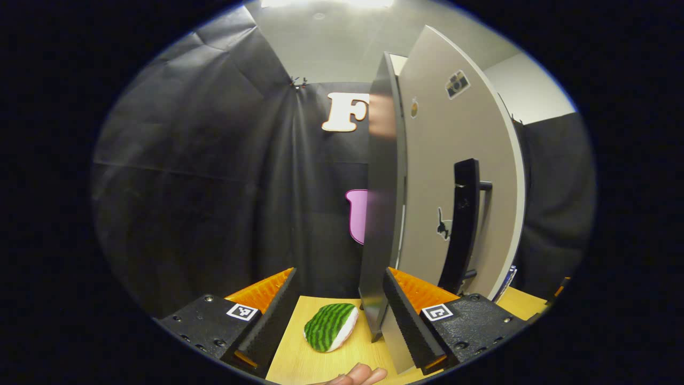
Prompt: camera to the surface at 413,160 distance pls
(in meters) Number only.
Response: 0.308

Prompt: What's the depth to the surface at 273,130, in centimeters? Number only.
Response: 74.9

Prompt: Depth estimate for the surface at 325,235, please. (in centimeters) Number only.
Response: 84.2

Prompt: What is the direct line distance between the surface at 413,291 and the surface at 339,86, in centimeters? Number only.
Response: 117.1

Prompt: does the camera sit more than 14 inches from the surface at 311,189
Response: yep

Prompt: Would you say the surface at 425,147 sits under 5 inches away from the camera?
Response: nope

